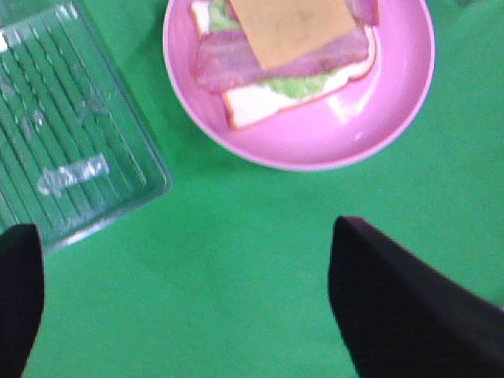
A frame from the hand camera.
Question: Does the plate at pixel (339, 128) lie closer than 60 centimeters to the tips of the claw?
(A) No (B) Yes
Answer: B

